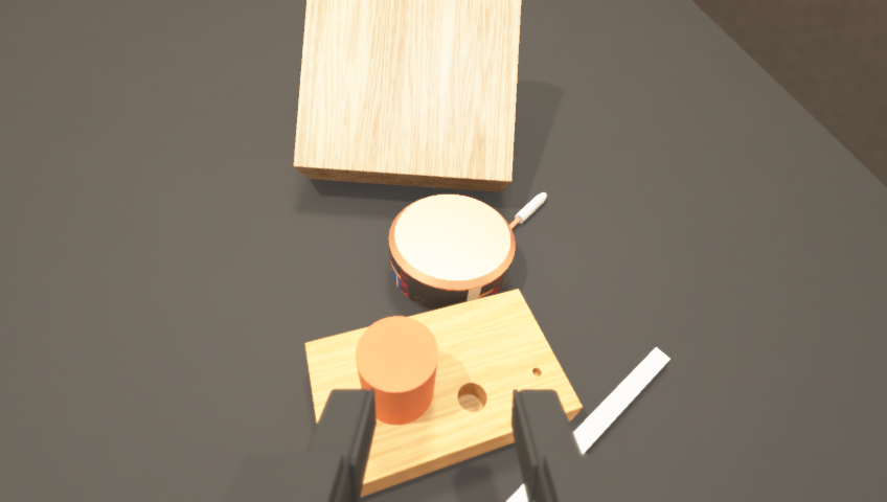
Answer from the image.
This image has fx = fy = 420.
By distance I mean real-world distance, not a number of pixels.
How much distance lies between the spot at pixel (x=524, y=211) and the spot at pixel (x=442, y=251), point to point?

3.9 inches.

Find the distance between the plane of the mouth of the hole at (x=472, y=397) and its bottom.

0.6 inches.

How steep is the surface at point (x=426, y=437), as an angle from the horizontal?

0°.

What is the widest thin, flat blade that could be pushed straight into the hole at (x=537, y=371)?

0.2 inches.

